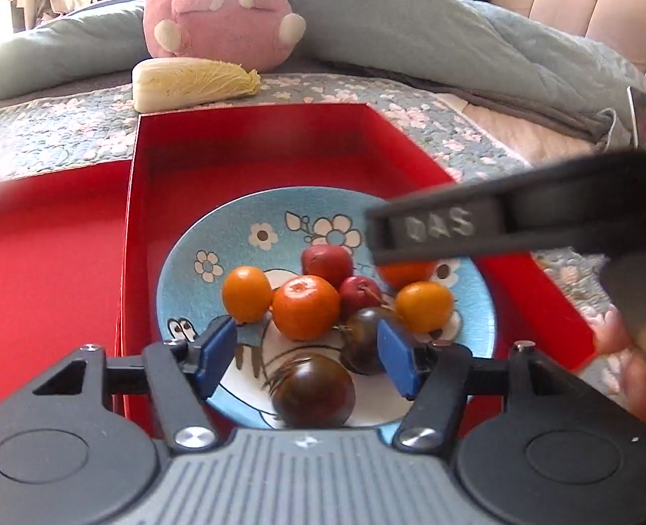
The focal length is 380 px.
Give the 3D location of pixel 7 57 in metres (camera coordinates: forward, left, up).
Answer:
(0.498, 0.669, 0.421)

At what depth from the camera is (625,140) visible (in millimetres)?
598

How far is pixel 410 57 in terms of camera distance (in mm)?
683

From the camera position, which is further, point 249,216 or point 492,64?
point 492,64

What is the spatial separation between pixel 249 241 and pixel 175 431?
0.216 meters

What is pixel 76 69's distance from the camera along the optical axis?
0.592 meters

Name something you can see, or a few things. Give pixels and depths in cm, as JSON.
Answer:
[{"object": "dark brown fruit", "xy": [314, 389], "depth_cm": 15.4}, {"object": "blue plate", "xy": [186, 282], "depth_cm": 22.3}]

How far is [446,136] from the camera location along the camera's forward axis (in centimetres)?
48.9

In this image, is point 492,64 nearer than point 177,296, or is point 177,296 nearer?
point 177,296

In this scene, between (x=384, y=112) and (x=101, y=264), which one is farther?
(x=384, y=112)

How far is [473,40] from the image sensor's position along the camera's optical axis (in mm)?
656

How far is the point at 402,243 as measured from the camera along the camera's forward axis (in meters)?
0.122

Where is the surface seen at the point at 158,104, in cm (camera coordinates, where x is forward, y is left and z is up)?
(47.8, 23.8, 22.7)

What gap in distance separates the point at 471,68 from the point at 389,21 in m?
0.197

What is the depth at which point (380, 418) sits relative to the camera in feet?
0.620

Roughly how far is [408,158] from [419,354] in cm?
24.9

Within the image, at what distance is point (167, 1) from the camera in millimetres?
542

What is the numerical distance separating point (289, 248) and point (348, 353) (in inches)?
4.20
